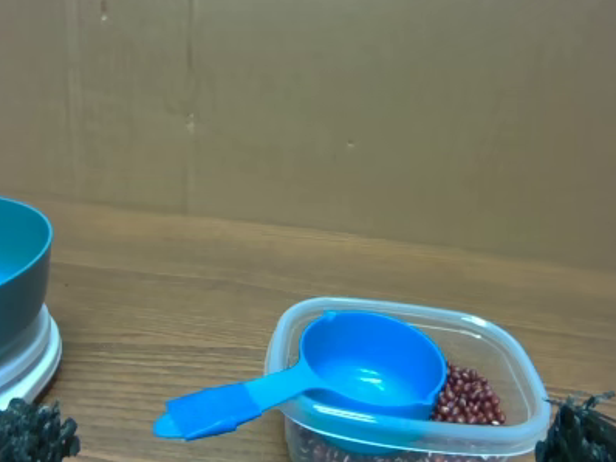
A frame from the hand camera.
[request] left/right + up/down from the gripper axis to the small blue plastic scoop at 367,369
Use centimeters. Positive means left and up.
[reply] -3.9, -14.1
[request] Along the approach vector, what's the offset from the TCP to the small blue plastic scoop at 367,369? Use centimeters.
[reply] 19.6
